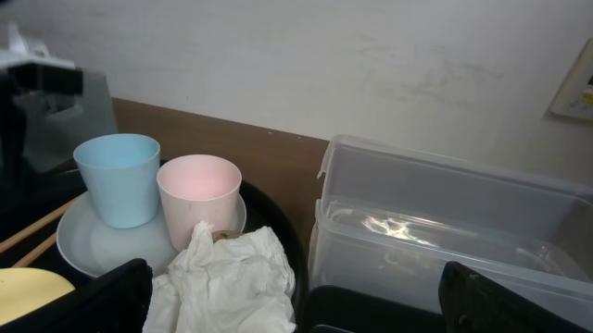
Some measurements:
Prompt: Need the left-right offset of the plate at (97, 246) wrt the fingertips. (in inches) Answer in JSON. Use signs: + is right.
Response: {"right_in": -7.9}

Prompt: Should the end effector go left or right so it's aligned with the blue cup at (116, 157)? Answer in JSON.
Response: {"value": "left"}

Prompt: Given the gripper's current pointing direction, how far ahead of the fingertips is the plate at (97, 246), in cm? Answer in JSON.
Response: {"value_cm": 16.8}

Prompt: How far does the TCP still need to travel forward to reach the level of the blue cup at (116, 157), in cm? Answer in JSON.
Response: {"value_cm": 23.8}

